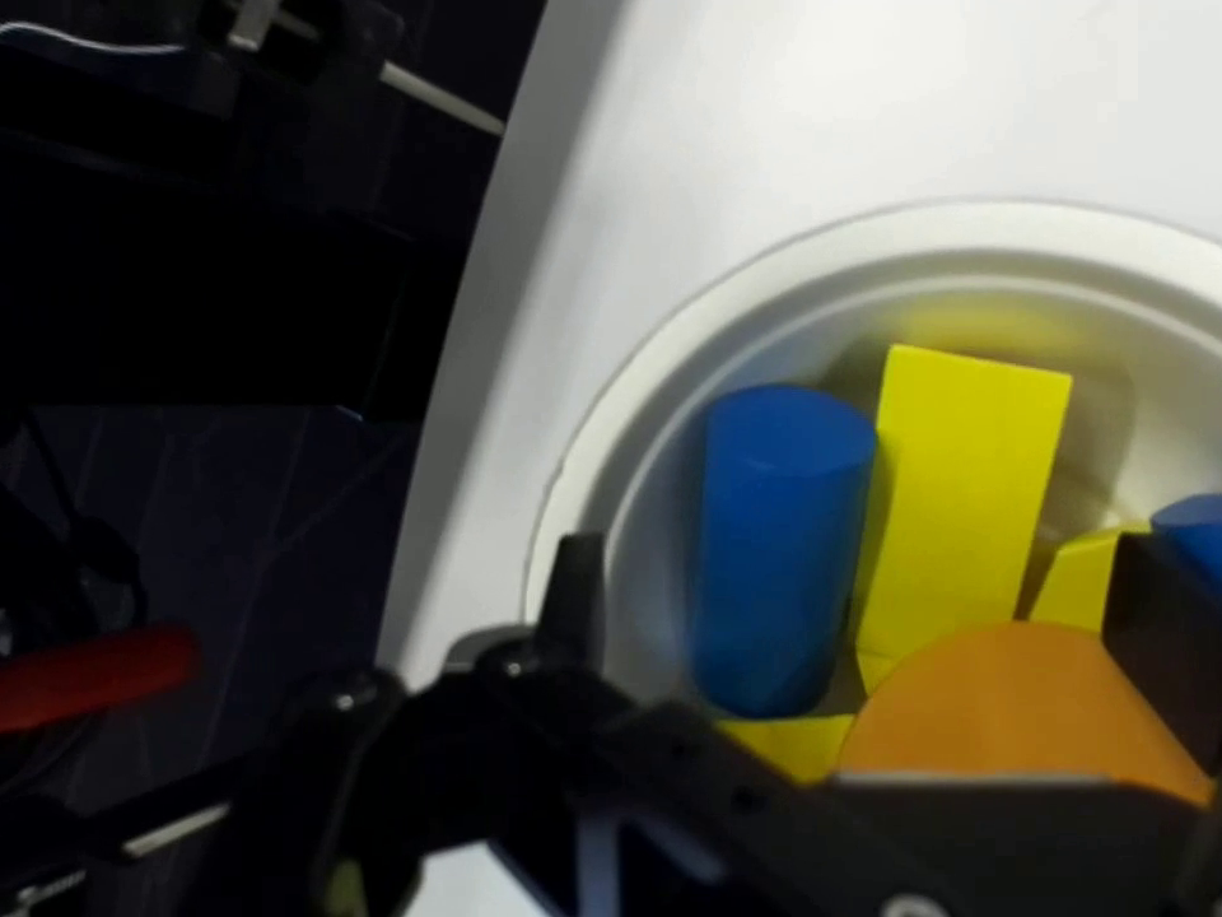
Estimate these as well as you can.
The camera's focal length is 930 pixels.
Depth to the blue cylinder, please. Approximately 16.2 cm
Depth to the yellow block, please. Approximately 16.6 cm
width of the blue cylinder? Approximately 2.9 cm
The blue cylinder, length end to end? Approximately 6.2 cm
